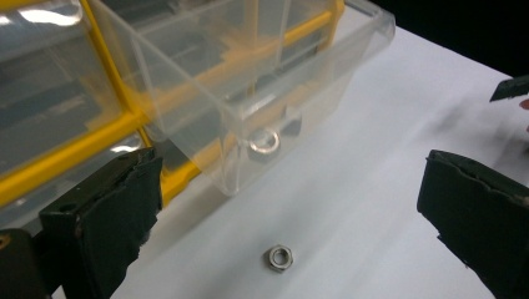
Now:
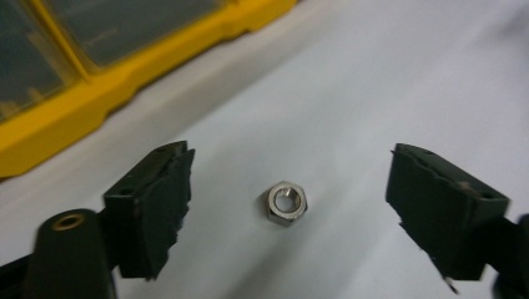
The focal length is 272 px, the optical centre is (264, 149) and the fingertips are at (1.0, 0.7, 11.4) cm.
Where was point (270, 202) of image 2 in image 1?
[270, 258]
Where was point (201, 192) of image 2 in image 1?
[225, 254]
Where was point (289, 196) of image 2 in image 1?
[282, 253]
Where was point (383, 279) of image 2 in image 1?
out of view
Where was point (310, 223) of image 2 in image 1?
[295, 271]
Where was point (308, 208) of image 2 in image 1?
[293, 261]
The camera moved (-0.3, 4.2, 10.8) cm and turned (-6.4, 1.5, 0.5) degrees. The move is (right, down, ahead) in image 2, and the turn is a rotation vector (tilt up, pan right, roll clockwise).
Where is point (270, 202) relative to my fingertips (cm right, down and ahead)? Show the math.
Same point in image 1: (270, 258)
Lens distortion: small
Corrected for the turn = (270, 258) rotated by (6.4, -1.5, -0.5) degrees = (264, 224)
Shift in y = 224 − 202 = 22 px
Pixels from centre = 224 − 149 = 75 px
Depth = (focal length × move down − pixels from centre × move ahead) / shift = (272 × 4.2 − 75 × 10.8) / 22 = (1142.4 − 810) / 22 = 332.4 / 22 = 15.1 cm
Right of the camera = (x − centre x) × depth / focal length = (270 − 264) × 15.1 / 272 = 0.3 cm
Down from the camera = (y − centre y) × depth / focal length = (202 − 149) × 15.1 / 272 = 2.9 cm
Offset = (right, down, depth) − fingertips = (0.3, 2.9, 15.1) − (1.0, 0.7, 11.4) = (-0.7, 2.2, 3.7) cm
Between the fingers? no
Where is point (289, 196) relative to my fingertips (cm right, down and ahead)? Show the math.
Same point in image 1: (282, 253)
Lens distortion: small, but the point shifts too little to triangulate reliably
Depth ≈ 15.4 cm
Right of the camera = (x − centre x) × depth / focal length = (289 − 264) × 15.4 / 272 = 1.4 cm
Down from the camera = (y − centre y) × depth / focal length = (196 − 149) × 15.4 / 272 = 2.7 cm
Offset = (right, down, depth) − fingertips = (1.4, 2.7, 15.4) − (1.0, 0.7, 11.4) = (0.4, 2.0, 4.0) cm
Between the fingers? no
